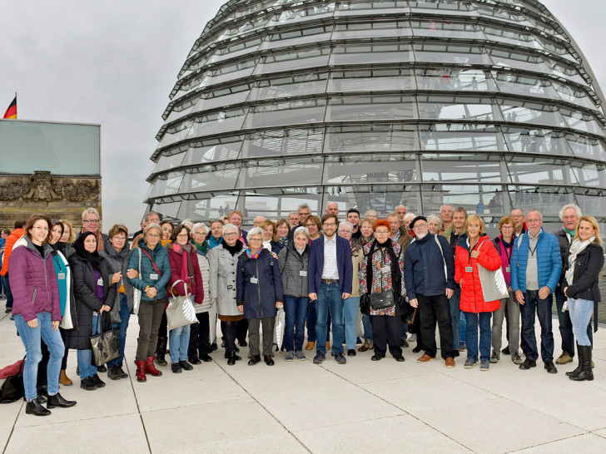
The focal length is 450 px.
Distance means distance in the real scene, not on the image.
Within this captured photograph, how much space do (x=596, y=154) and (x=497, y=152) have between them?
12.4 feet

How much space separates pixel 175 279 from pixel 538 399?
420 cm

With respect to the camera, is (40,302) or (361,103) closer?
(40,302)

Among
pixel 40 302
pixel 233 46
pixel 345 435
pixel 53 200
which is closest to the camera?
pixel 345 435

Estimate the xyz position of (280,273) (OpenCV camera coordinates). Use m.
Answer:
(-0.31, 0.63, 6.15)

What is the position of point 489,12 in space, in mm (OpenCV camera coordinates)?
(5646, -6501, 13562)

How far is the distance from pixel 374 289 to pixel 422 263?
765mm

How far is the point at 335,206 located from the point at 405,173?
3452mm

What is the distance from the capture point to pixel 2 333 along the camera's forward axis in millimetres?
8070

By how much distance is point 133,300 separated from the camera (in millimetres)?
5402

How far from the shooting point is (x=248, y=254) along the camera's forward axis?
6.05 metres

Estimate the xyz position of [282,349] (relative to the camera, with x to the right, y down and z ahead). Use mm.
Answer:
(-308, 1855, 6781)

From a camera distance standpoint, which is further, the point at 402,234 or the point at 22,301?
the point at 402,234

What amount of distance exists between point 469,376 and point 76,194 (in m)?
18.4

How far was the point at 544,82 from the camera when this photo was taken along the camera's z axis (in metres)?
12.3

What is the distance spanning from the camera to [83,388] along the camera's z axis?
4.81 meters

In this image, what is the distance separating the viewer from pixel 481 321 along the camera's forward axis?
5.77 meters

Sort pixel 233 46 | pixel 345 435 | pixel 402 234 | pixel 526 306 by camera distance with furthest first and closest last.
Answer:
pixel 233 46 → pixel 402 234 → pixel 526 306 → pixel 345 435

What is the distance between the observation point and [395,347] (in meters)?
6.01

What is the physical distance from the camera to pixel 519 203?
420 inches

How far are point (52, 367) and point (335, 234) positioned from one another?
3663mm

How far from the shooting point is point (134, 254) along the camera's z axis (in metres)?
5.38

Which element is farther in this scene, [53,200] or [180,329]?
[53,200]
